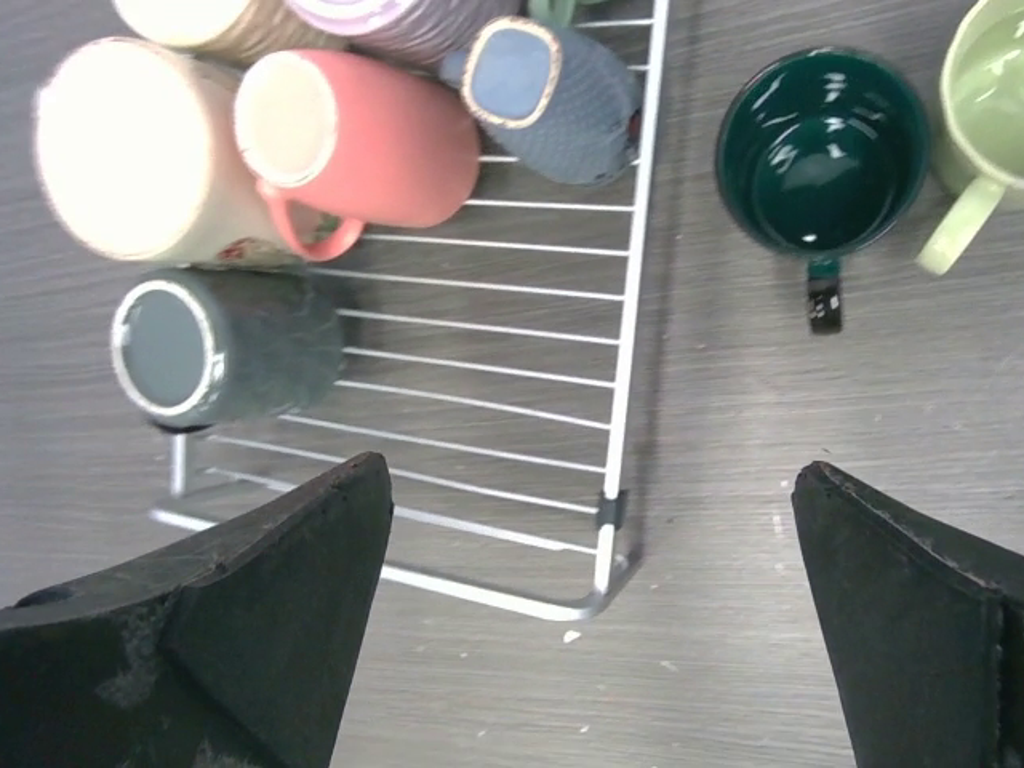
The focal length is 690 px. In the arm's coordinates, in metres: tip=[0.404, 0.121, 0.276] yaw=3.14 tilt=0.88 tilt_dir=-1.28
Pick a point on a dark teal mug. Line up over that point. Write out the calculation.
Dark teal mug: at (823, 140)
Where the gripper would land: (746, 406)
Offset right in the picture ≈ 0.042 m
Offset up in the picture ≈ 0.142 m
Picture right, in the arm's axes = (cos(yaw), sin(yaw)) = (cos(3.14), sin(3.14)) = (-1.000, 0.002)
Picture up, in the arm's axes = (-sin(yaw), cos(yaw)) = (-0.002, -1.000)
Move = offset right × picture right + offset up × picture up = 0.042 × (-1.000, 0.002) + 0.142 × (-0.002, -1.000) = (-0.042, -0.142) m
Target = tip + move = (0.404, 0.121) + (-0.042, -0.142) = (0.362, -0.021) m
Distance to move = √((-0.042)² + (-0.142)²) = 0.148 m
Lined up before the move (within 0.02 m)? 0.148 ≥ 0.02, so no
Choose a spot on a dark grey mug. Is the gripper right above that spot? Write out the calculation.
Dark grey mug: at (224, 335)
Where the gripper would land: (746, 406)
Offset right in the picture ≈ -0.246 m
Offset up in the picture ≈ 0.040 m
Picture right, in the arm's axes = (cos(yaw), sin(yaw)) = (cos(3.14), sin(3.14)) = (-1.000, 0.002)
Picture up, in the arm's axes = (-sin(yaw), cos(yaw)) = (-0.002, -1.000)
Move = offset right × picture right + offset up × picture up = -0.246 × (-1.000, 0.002) + 0.040 × (-0.002, -1.000) = (0.246, -0.040) m
Target = tip + move = (0.404, 0.121) + (0.246, -0.040) = (0.650, 0.081) m
Distance to move = √(0.246² + (-0.040)²) = 0.249 m
Lined up (within 0.02 m)? 0.249 ≥ 0.02, so no
